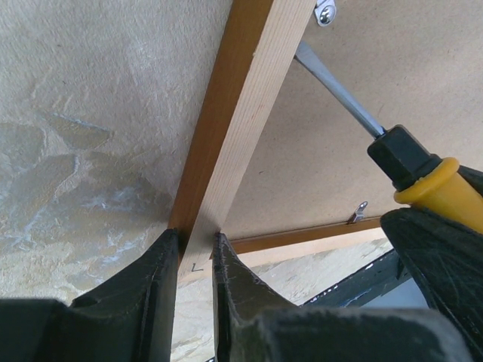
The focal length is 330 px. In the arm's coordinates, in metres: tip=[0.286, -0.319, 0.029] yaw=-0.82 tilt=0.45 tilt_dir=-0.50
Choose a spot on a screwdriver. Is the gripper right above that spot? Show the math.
Screwdriver: at (429, 184)
Spot straight below the gripper: (195, 237)
Error right in the picture ~ 0.048 m
Error up in the picture ~ 0.058 m
Picture right, in the arm's axes = (cos(yaw), sin(yaw)) = (cos(-0.82), sin(-0.82)) = (0.682, -0.731)
Picture up, in the arm's axes = (-sin(yaw), cos(yaw)) = (0.731, 0.682)
Move = error right * picture right + error up * picture up = 0.048 * (0.682, -0.731) + 0.058 * (0.731, 0.682) = (0.075, 0.004) m
New position = tip + move = (0.286, -0.319) + (0.075, 0.004) = (0.361, -0.315) m
Distance to move = sqrt(0.075**2 + 0.004**2) = 0.075 m
Lined up (within 0.02 m)? 0.075 >= 0.02, so no
